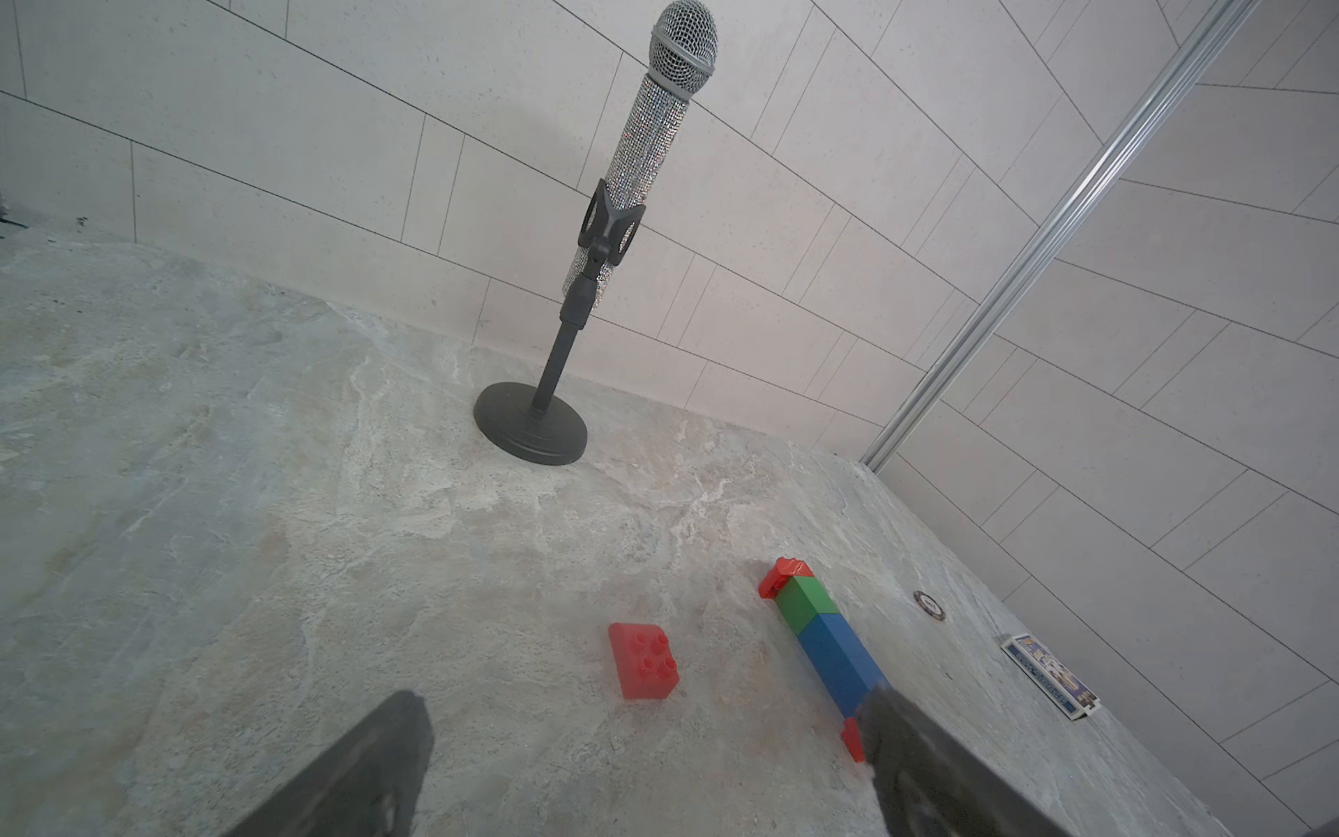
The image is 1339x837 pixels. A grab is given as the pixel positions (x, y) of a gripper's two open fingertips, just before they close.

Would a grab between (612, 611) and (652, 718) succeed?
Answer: Yes

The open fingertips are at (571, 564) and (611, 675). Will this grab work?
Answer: No

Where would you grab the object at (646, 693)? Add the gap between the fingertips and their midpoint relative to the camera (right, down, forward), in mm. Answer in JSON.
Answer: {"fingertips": [[630, 617], [660, 720]], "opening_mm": 68, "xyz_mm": [-5, 137, 304]}

